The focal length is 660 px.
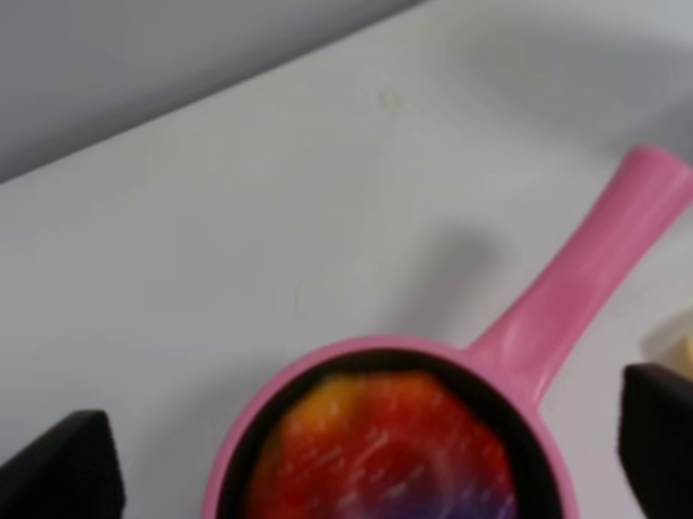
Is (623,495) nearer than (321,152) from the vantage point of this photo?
Yes

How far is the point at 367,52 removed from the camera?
0.296 metres

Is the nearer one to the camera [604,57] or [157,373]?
[157,373]

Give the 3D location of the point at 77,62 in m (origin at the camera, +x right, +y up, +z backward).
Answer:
(-0.114, 0.082, -0.282)

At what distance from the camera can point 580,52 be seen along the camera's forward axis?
0.294 metres

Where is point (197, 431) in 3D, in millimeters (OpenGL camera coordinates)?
(-50, -60, -223)

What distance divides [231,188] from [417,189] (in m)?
0.075

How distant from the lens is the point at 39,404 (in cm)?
22.6

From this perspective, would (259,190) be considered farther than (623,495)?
Yes

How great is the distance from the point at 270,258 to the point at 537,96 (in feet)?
0.442

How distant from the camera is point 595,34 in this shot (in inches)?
11.74

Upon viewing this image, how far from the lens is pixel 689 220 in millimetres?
256

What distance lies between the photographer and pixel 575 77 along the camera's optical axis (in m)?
0.288

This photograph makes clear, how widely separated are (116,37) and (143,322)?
0.126 m

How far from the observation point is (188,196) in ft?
0.867

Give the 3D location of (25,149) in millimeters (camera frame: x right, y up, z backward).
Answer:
(-146, 48, -304)

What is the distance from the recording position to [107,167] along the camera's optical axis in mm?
269

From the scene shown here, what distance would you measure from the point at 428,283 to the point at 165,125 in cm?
12.9

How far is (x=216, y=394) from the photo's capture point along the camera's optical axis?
229mm

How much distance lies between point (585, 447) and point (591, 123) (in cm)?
13.3

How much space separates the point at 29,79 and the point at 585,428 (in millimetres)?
256
